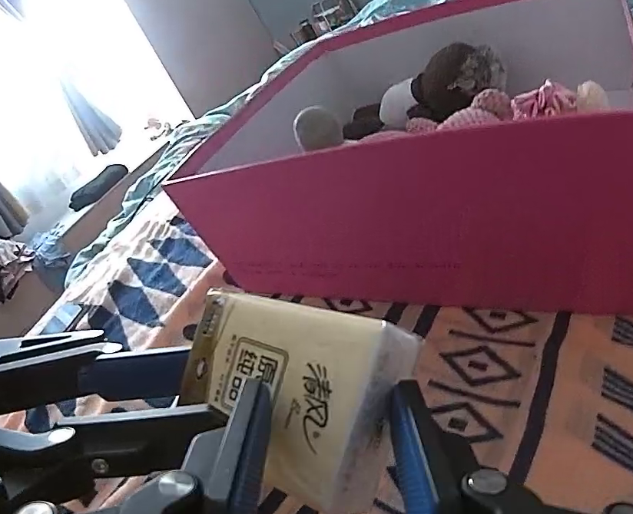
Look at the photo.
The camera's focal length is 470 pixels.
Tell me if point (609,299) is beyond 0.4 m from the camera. No
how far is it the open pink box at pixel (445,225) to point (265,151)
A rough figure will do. Approx. 0.22 m
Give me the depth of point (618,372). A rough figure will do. Approx. 0.17 m
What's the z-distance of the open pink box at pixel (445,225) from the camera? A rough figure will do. Approx. 0.21 m
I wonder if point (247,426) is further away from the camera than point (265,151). No
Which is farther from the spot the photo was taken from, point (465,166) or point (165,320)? Point (165,320)
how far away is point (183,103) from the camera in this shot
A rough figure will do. Approx. 2.51 m
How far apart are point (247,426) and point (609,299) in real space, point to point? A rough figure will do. Approx. 0.17 m
